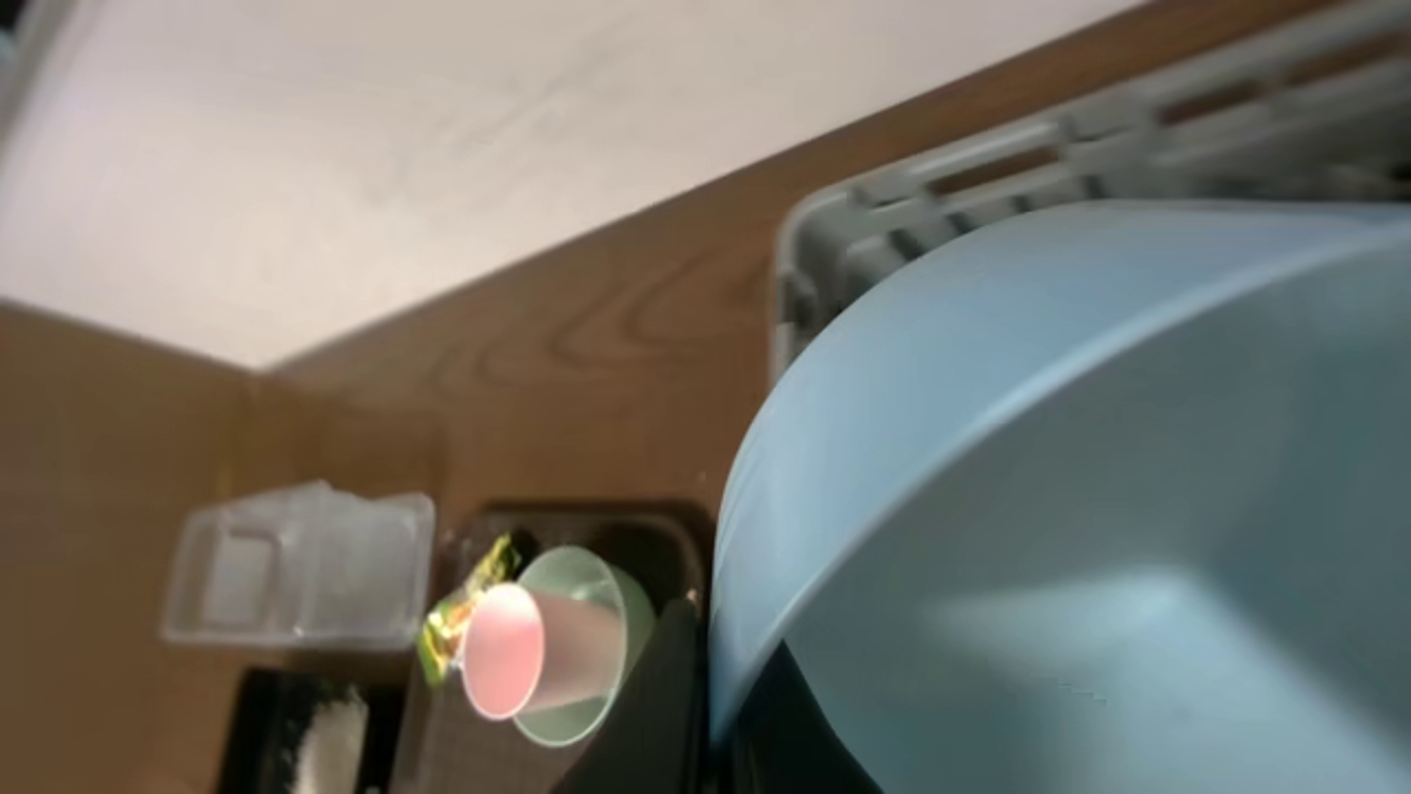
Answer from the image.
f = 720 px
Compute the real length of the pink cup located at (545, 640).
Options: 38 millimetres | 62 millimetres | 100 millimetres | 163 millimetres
100 millimetres
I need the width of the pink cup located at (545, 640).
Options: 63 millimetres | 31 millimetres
63 millimetres
